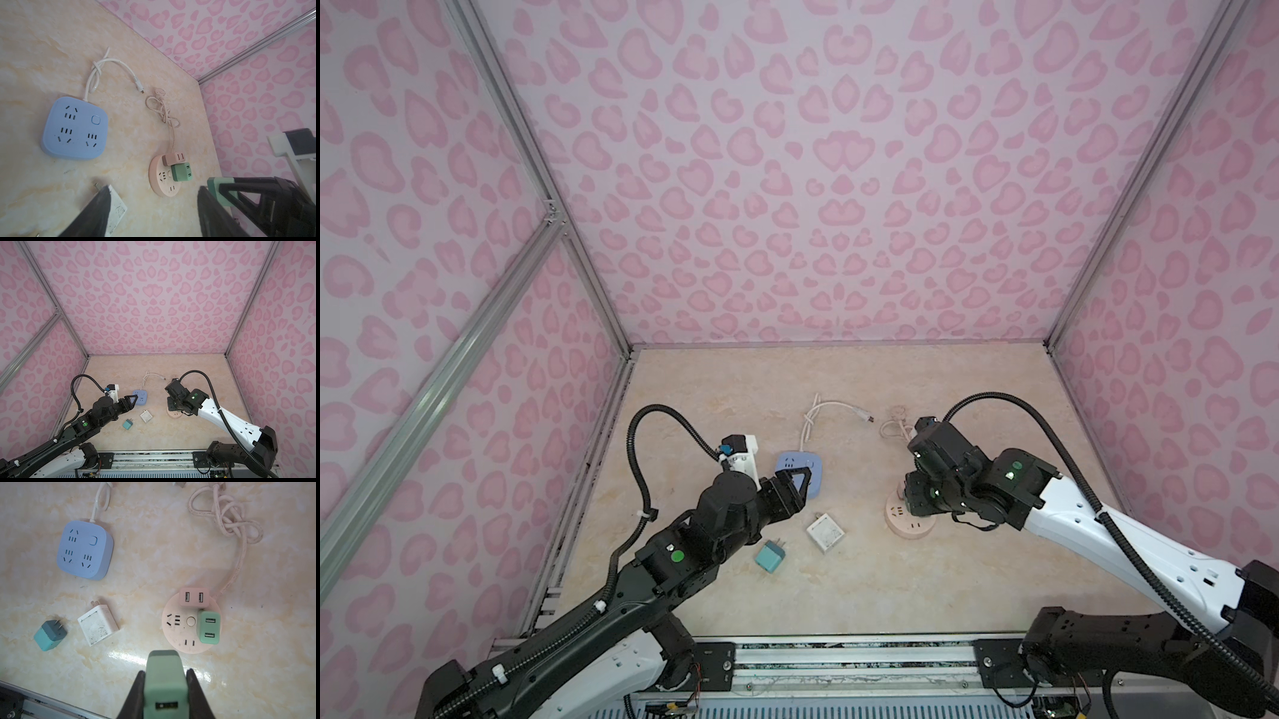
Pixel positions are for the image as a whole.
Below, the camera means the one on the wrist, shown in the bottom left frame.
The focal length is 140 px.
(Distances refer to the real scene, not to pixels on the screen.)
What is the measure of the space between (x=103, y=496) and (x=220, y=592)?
30.6 centimetres

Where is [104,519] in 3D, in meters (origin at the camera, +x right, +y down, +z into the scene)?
(-0.113, -0.159, 0.296)

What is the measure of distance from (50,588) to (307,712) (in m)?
0.536

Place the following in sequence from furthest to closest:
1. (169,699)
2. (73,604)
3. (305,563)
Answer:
1. (73,604)
2. (305,563)
3. (169,699)

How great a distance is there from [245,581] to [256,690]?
0.178 meters

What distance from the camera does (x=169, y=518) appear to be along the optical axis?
0.268 meters

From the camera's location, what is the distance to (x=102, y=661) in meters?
0.285

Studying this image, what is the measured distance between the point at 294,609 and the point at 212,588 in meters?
0.139

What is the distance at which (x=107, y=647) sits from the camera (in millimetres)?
284

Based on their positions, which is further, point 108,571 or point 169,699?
point 108,571

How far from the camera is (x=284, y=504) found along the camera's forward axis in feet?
0.745

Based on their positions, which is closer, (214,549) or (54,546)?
(214,549)

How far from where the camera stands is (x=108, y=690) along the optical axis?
280 millimetres

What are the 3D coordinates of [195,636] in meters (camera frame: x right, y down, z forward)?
(0.063, 0.056, 0.221)

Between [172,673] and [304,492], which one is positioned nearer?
[172,673]

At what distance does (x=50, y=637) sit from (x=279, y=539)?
18.13 inches

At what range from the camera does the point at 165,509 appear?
270 mm

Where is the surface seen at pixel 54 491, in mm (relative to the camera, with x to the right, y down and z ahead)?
(-237, -232, 323)

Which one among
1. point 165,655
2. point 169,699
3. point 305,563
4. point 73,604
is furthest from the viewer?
point 73,604

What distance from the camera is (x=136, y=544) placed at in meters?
0.279

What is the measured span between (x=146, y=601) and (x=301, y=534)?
0.963 feet

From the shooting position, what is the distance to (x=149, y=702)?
0.242 ft

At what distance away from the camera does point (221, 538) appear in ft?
0.810
